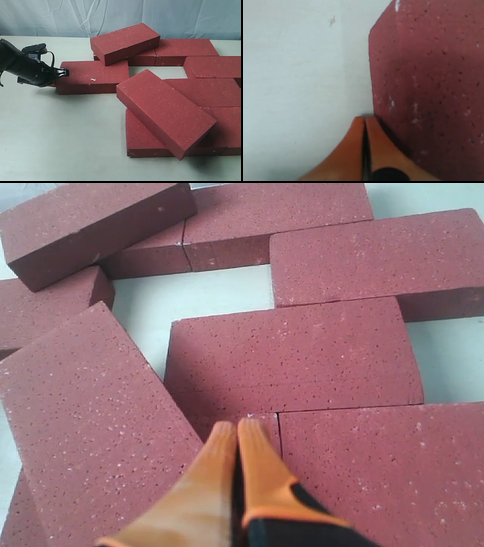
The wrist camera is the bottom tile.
the laid bricks at (295, 361) left/right from fingers ... right by 5.6 cm
jaw tips to the laid bricks at (295, 361) forward along the gripper's axis ... 22.5 cm
